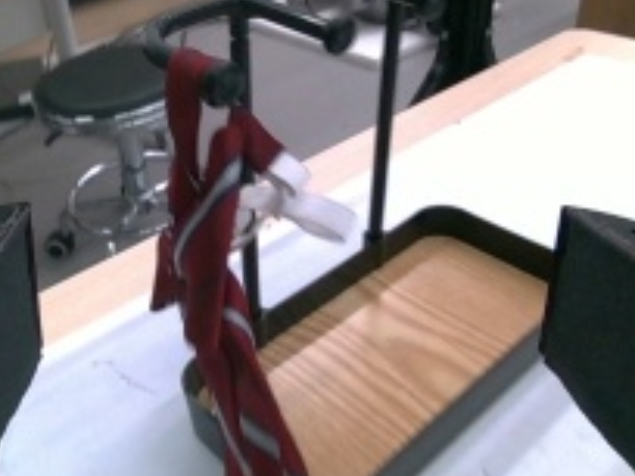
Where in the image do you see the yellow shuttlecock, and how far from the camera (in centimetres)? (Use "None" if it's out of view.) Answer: None
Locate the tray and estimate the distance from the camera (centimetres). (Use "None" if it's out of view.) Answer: (412, 343), 34.6 cm
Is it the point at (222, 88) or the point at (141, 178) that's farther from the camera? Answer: point at (141, 178)
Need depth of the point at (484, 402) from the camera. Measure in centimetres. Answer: 31.6
